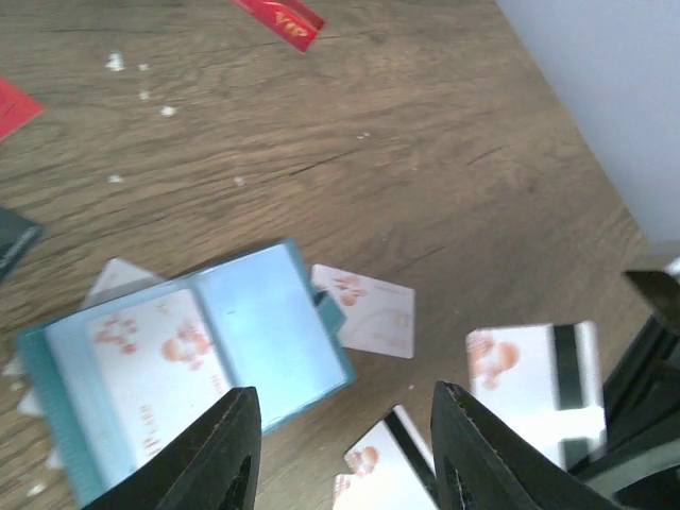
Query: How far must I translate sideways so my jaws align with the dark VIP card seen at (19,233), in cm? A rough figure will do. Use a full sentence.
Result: Seen from the wrist camera, the dark VIP card seen at (19,233) is offset from the fingertips by 17cm to the left.
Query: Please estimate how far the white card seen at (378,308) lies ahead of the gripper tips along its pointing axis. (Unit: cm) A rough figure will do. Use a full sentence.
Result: Along the tool axis, the white card seen at (378,308) sits beyond the tool tip by 19cm.
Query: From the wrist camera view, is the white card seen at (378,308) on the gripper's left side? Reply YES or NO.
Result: NO
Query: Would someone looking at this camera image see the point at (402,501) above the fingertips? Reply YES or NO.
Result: NO.
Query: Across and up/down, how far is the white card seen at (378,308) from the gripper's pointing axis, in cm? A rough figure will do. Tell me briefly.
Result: The gripper should go 2cm to the right and 9cm down.
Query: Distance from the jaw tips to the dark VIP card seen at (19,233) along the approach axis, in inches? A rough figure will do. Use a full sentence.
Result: The approach-axis offset between the TCP and the dark VIP card seen at (19,233) is 5in.
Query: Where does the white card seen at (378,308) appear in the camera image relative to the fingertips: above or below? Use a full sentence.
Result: In the camera image, the white card seen at (378,308) is above the fingertips.
